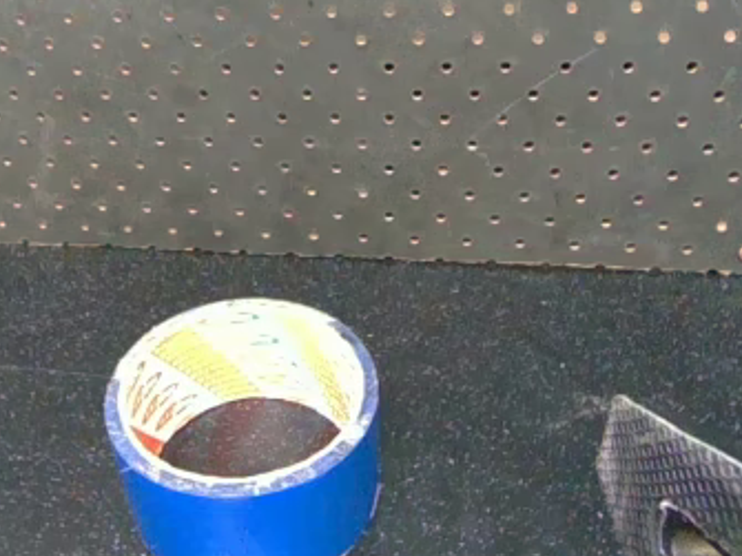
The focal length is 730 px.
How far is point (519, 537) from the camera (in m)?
0.241
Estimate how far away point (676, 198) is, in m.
0.332
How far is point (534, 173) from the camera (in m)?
0.341
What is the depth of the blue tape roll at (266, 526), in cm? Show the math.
Physical size ~ 8.4 cm
Edge pixels: (111, 439), (377, 439)
Size in the image = 377 - 111 = 266 px
Depth = focal length * physical size / size in the image = 730 * 8.4 / 266 = 23.1 cm
